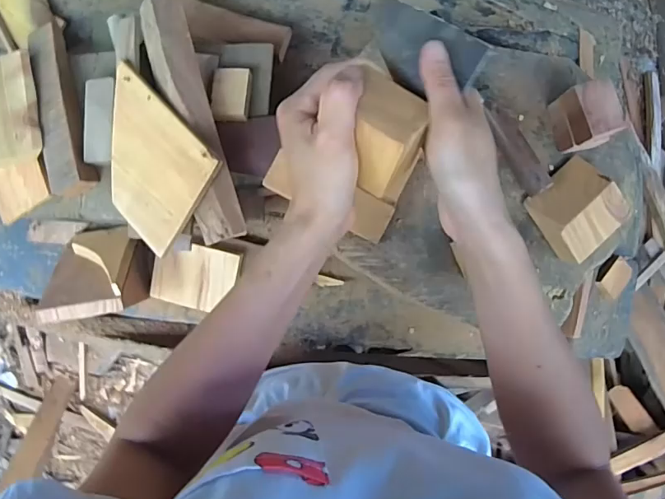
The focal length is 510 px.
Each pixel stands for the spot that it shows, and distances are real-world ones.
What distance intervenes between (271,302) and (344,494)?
0.144 m

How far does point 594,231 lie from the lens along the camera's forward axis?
1.720 feet

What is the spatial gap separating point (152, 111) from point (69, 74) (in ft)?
0.600

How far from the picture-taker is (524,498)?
22.3cm

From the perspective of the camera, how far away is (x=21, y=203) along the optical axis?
23.63 inches

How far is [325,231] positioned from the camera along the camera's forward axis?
1.091 ft

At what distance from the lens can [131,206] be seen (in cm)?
56.8

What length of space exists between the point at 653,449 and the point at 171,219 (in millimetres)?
1271

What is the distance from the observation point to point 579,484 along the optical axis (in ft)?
0.949

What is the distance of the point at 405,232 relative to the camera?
0.564 m

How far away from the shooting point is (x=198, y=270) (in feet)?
2.331

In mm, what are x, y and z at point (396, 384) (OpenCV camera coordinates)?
(60, 128, 464)

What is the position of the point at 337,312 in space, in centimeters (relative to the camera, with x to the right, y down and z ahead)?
(0.8, 9.6, 76.4)

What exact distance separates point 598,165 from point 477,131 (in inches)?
14.22

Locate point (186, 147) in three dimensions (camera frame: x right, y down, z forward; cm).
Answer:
(-16.1, -11.0, 53.3)

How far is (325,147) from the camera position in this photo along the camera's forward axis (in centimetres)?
30.5

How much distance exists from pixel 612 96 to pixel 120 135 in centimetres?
58.0

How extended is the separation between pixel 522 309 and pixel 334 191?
0.147 m
